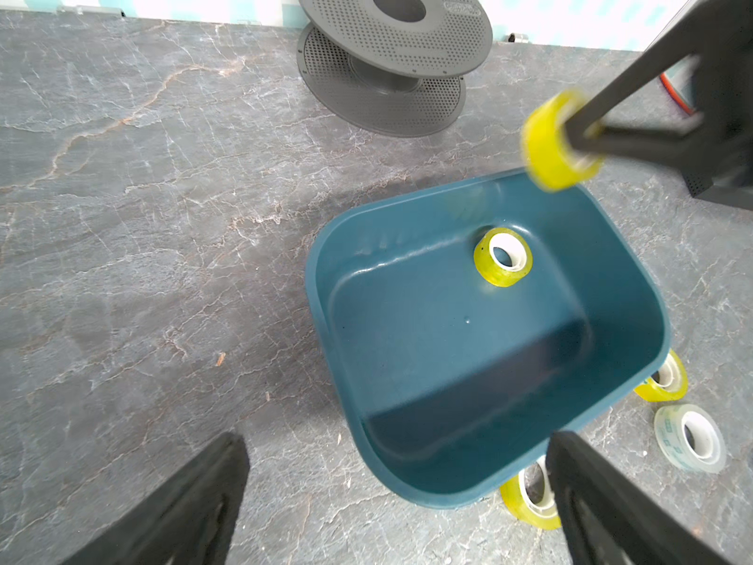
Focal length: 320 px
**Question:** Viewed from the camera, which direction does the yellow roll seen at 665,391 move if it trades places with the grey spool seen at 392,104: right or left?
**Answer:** Left

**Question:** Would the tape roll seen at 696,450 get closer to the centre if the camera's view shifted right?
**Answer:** Yes

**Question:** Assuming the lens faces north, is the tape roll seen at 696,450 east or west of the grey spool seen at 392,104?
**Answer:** East

